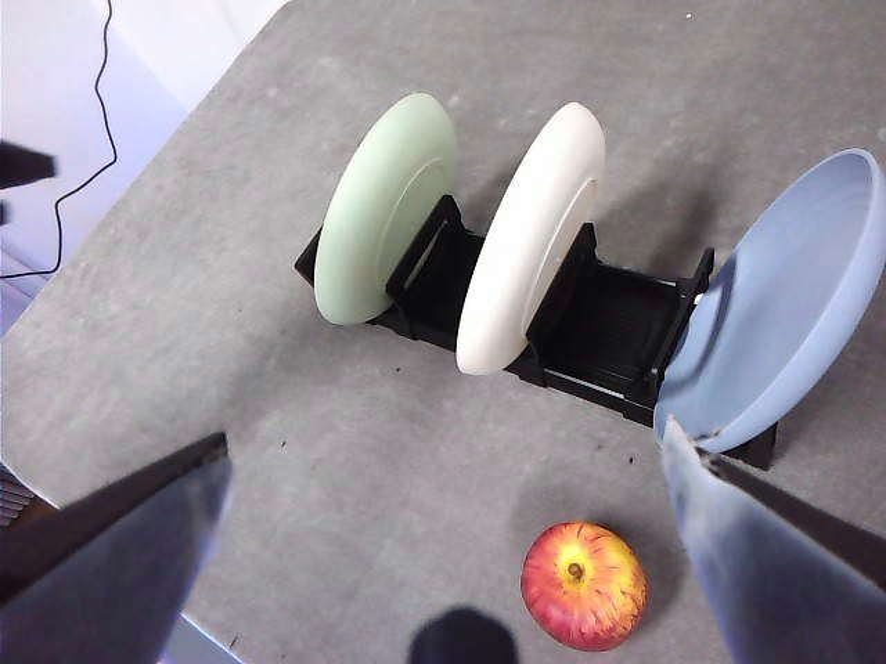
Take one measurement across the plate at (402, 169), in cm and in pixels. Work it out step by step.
Actual span ≈ 18.6 cm
Edges: (325, 317), (439, 103)
Span in the image = √((439 − 325)² + (317 − 103)²) = 242 px
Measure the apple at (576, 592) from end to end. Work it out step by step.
Actual span ≈ 6.8 cm
Edges: (542, 627), (625, 544)
Span in the image = √((625 − 542)² + (627 − 544)²) = 117 px
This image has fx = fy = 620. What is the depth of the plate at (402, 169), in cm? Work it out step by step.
Depth = focal length × actual span / span in the image = 620 × 18.6 / 242 = 47.7 cm
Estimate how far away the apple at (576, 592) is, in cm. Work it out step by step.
Depth = focal length × actual span / span in the image = 620 × 6.8 / 117 = 36.0 cm
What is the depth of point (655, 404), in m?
0.43
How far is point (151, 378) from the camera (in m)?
0.66
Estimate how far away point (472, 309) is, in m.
0.36
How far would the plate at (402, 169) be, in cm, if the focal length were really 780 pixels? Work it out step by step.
Depth = focal length × actual span / span in the image = 780 × 18.6 / 242 = 60.0 cm
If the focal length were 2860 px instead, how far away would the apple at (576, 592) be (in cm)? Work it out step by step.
Depth = focal length × actual span / span in the image = 2860 × 6.8 / 117 = 166.2 cm
